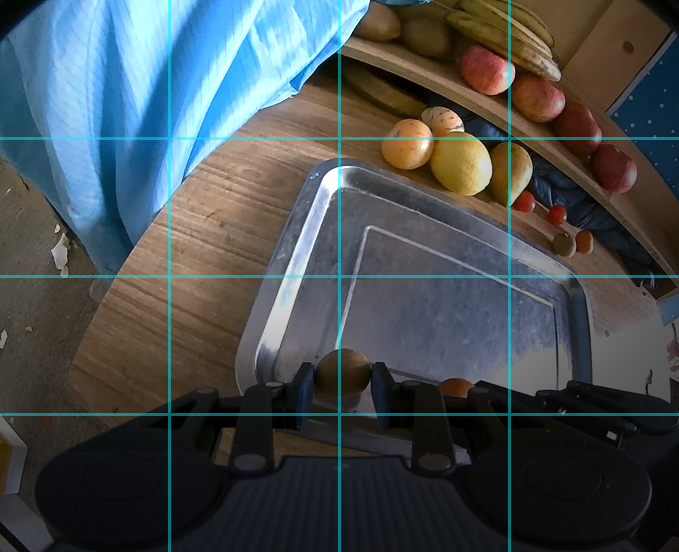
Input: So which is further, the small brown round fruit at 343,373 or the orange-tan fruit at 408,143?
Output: the orange-tan fruit
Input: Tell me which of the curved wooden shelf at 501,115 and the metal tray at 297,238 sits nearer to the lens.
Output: the metal tray
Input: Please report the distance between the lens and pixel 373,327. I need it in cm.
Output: 20.5 centimetres
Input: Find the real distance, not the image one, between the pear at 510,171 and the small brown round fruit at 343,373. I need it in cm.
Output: 26.8 centimetres
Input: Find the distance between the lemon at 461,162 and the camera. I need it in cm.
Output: 24.3 centimetres
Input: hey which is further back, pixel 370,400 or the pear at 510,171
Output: the pear at 510,171
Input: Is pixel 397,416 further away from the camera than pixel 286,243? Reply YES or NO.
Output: NO
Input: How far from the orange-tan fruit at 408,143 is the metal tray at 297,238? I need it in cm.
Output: 13.5 centimetres
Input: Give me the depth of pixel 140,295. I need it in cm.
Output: 17.0 centimetres
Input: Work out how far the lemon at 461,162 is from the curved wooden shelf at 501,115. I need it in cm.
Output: 10.6 centimetres
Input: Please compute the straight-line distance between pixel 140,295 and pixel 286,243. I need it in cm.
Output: 10.1 centimetres
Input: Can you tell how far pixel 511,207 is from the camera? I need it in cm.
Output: 30.6 centimetres
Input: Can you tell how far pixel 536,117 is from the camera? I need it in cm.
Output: 27.3 centimetres
